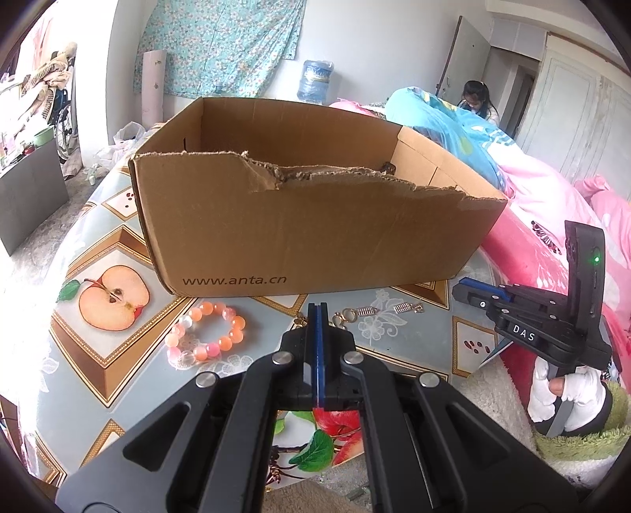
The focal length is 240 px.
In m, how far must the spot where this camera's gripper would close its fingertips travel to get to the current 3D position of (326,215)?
0.06

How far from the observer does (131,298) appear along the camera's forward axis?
0.15 meters

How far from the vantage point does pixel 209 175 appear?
106 millimetres

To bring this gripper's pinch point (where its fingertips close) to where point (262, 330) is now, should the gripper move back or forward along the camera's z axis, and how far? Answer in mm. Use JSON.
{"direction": "forward", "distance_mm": 35}

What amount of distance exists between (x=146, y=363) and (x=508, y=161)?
0.85 metres

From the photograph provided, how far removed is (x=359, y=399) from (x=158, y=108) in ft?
7.16

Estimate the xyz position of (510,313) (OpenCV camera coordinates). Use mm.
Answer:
(152, 50, 141)

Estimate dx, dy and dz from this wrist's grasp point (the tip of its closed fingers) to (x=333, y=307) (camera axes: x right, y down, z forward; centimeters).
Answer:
(1.4, 1.2, 6.3)

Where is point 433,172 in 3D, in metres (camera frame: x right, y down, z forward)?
(0.153, -0.104, 0.282)

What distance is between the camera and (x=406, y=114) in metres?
0.52

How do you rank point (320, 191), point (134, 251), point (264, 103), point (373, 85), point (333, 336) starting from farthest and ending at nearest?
point (373, 85)
point (264, 103)
point (134, 251)
point (320, 191)
point (333, 336)

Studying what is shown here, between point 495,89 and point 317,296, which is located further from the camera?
point 495,89

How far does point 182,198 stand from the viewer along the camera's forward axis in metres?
0.11

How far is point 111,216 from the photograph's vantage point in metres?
0.20

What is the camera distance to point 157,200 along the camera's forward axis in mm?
107

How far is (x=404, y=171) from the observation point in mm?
342

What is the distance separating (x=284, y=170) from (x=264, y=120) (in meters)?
0.22

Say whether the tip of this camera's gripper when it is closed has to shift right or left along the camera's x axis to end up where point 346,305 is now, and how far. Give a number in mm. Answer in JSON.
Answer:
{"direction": "right", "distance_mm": 25}

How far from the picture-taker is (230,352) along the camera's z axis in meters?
0.15

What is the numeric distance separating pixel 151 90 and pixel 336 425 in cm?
215.6

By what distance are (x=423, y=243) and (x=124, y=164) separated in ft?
1.46

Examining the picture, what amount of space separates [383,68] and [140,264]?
2538mm

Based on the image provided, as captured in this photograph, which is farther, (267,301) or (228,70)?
(228,70)

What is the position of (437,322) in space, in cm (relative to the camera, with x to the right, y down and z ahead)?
(11.4, 6.8, 20.2)

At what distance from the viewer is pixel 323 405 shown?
0.225ft

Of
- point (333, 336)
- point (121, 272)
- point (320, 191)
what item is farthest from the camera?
point (121, 272)

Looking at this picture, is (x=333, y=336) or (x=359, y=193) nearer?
(x=333, y=336)
